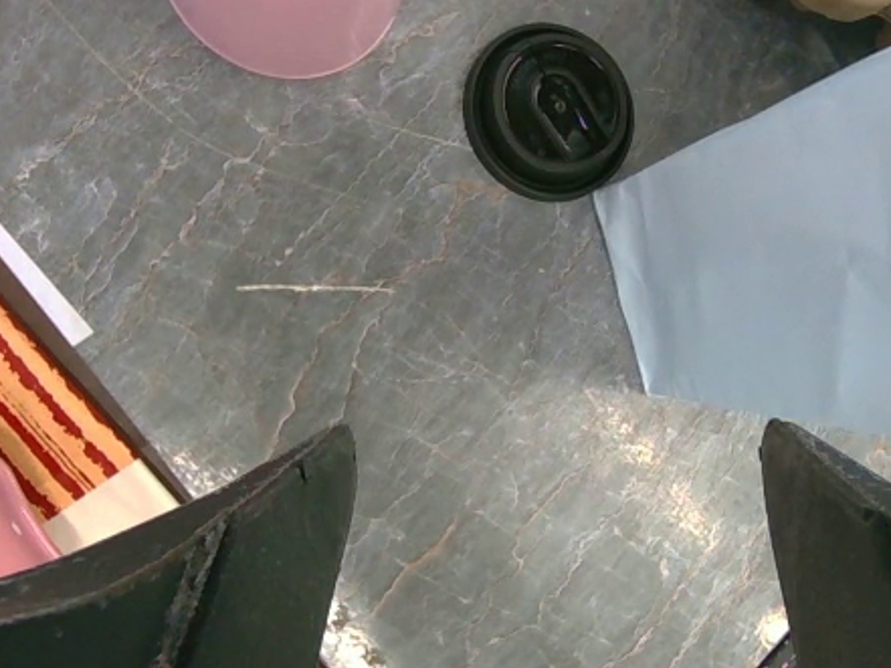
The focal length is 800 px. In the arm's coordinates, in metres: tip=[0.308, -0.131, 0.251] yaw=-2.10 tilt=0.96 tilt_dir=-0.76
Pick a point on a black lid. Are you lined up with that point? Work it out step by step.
Black lid: at (546, 95)
Where the gripper would land if it went straight down: (406, 398)
Offset right in the image ≈ 0.066 m
Offset up in the image ≈ 0.147 m
Image right, in the arm's axes = (cos(yaw), sin(yaw)) = (cos(-2.10), sin(-2.10)) = (-0.505, -0.863)
Image up, in the arm's axes = (-sin(yaw), cos(yaw)) = (0.863, -0.505)
Move = offset right * image right + offset up * image up = 0.066 * (-0.505, -0.863) + 0.147 * (0.863, -0.505) = (0.094, -0.131) m
Goal = tip + move = (0.308, -0.131) + (0.094, -0.131) = (0.402, -0.262) m
Distance to move = sqrt(0.094^2 + (-0.131)^2) = 0.161 m
Lined up (within 0.02 m)? 0.161 >= 0.02, so no
